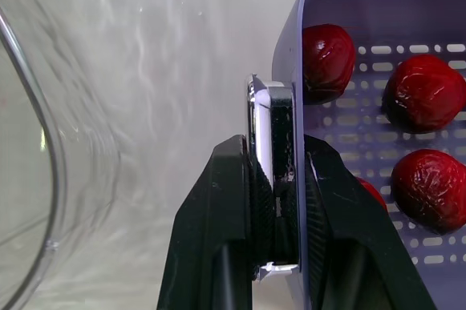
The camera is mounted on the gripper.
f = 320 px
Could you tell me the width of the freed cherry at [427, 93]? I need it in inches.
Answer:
Close to 1.1 in.
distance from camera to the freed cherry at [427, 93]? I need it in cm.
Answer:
Looks like 11.6 cm.
